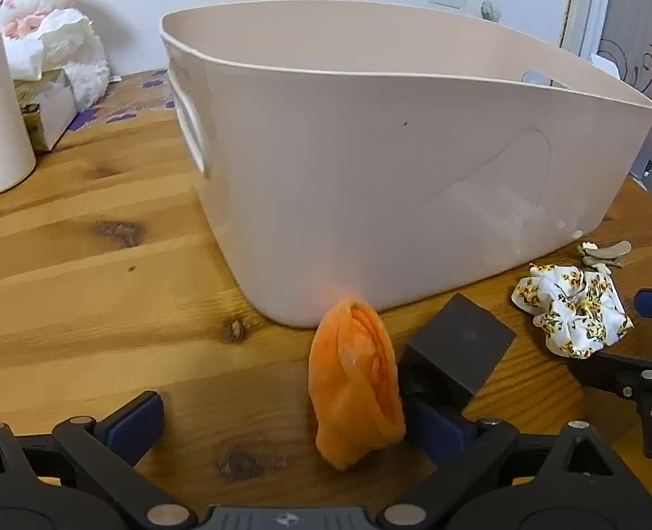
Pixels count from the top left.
> Between the surface at column 208, row 491 and the surface at column 482, row 132, what's the distance? (in meters)
0.153 m
> Is the surface at column 67, row 121 further away from the camera than the surface at column 10, row 44? True or false?
True
> which is nearer, the surface at column 208, row 491 or the surface at column 482, row 23
The surface at column 208, row 491
> What is the distance between the camera and the surface at column 356, row 353? (in meters)
0.126 m
> If I'm looking through this camera, how far away is the surface at column 492, row 154? (in meters)
0.128 m
> How far off is the surface at column 482, row 132 from whoever took this picture? (in meters)
0.118 m
